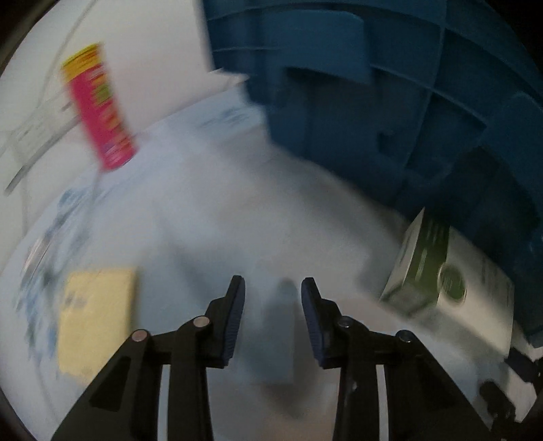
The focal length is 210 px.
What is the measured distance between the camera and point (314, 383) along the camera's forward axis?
0.331 feet

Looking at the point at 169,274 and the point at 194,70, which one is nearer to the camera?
the point at 169,274

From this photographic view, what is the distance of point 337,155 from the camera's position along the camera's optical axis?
0.542 ft

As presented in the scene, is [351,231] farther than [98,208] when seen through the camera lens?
No

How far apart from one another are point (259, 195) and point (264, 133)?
118 millimetres

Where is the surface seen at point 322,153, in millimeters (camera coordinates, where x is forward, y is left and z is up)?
(179, -48, 69)

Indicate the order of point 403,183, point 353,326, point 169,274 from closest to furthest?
1. point 353,326
2. point 403,183
3. point 169,274

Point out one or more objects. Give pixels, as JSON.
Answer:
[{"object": "pink can", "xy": [98, 109]}]

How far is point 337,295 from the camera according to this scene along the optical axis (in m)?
0.135

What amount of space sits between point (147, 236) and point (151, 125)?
282mm

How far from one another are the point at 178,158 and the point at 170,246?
0.131m

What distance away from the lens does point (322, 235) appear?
163 millimetres

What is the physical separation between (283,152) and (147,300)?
20.4 centimetres

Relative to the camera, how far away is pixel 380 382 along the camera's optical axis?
3.72 inches

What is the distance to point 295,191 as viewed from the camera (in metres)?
0.192

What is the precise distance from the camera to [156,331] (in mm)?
121

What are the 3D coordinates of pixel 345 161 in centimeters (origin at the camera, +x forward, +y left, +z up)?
(16.2, -6.3, 5.6)

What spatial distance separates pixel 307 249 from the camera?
0.157m
